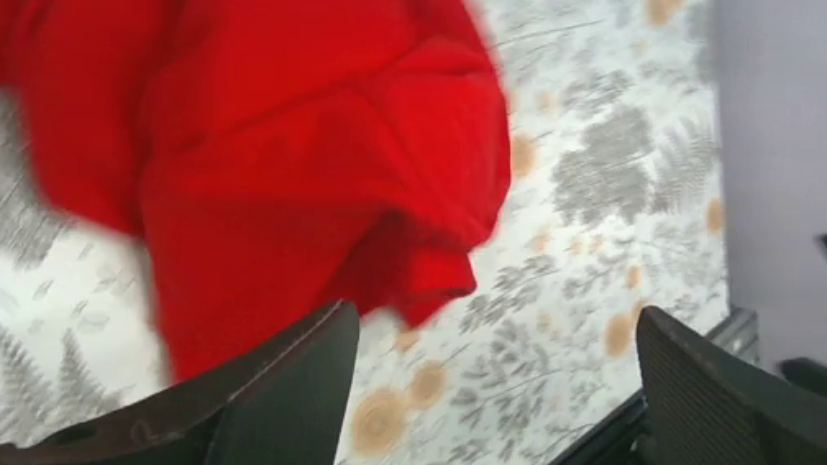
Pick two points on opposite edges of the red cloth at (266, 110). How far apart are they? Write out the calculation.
Actual size: about 22.2 cm
Opposite edges: (25, 110), (504, 110)
Size in pixels = 504 - 25 = 479 px
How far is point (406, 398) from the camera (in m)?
0.399
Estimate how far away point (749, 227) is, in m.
0.756
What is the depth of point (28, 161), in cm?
25.1
